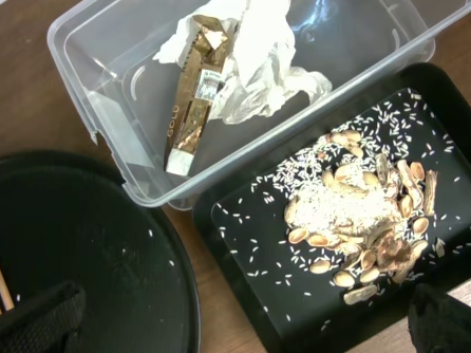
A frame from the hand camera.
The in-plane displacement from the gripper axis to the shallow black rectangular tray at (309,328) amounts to 6.3 centimeters to the right and 20.7 centimeters down.
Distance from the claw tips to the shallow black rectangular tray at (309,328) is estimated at 27.7 centimeters.
